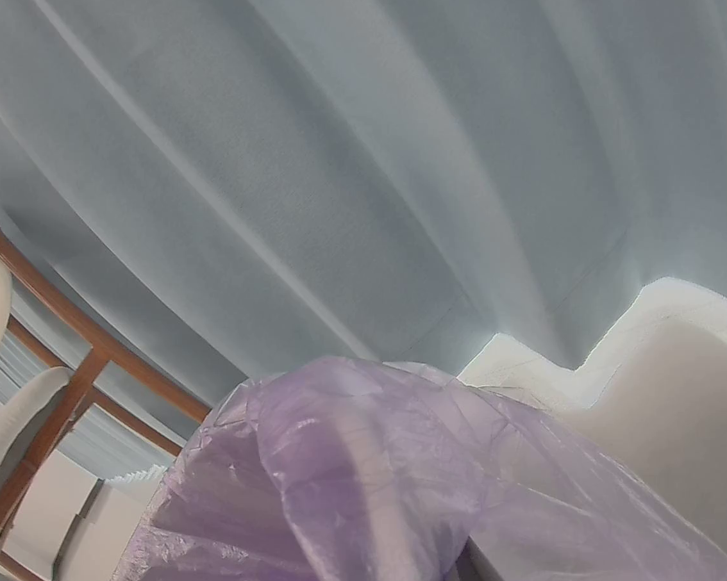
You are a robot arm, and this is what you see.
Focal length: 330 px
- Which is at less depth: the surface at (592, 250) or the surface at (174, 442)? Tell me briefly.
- The nearer one is the surface at (592, 250).
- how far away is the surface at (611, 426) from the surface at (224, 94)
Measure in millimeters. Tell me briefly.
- Approximately 518 millimeters.
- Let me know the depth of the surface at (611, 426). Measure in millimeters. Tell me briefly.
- 263 millimeters, roughly.
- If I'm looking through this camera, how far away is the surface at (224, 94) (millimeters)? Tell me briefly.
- 312 millimeters, roughly.
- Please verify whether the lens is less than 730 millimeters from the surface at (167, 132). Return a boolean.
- true
